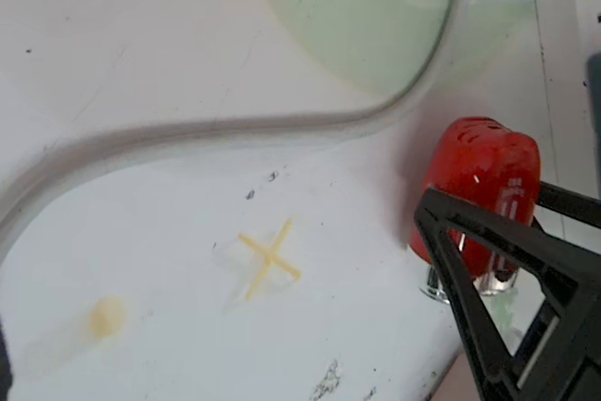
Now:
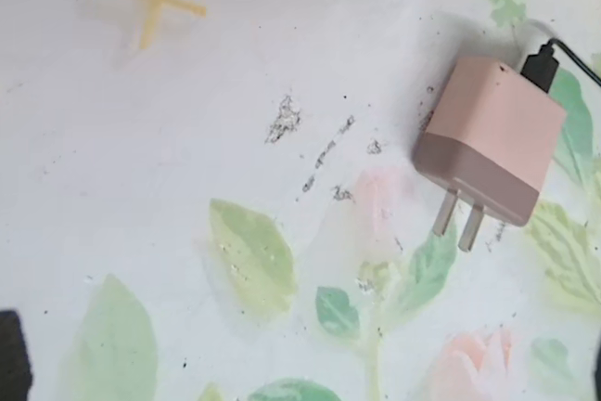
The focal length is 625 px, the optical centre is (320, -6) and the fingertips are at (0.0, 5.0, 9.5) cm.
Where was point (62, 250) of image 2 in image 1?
out of view
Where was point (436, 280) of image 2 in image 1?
out of view
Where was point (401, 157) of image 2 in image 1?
out of view
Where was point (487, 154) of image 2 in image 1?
out of view
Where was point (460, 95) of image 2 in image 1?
[465, 400]
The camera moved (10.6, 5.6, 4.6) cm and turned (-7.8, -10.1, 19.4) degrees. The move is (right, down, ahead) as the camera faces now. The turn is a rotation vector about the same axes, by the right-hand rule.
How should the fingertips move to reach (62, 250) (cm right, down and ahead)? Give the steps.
In image 1: out of view, so can't triangulate
Depth by eye ~ 19.3 cm
Right of the camera ~ -8.0 cm
Down from the camera ~ 7.4 cm
From the fingertips = (right, down, depth) - fingertips = (-8.0, 7.4, 19.3) - (0.0, 5.0, 9.5) = (-8.0, 2.4, 9.8) cm
Would the fingertips close on that exact spot? no
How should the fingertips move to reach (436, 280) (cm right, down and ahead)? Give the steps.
In image 1: out of view, so can't triangulate
Depth by eye ~ 23.9 cm
Right of the camera ~ 4.5 cm
Down from the camera ~ 10.3 cm
From the fingertips = (right, down, depth) - fingertips = (4.5, 10.3, 23.9) - (0.0, 5.0, 9.5) = (4.5, 5.3, 14.4) cm
Would the fingertips close on that exact spot? no
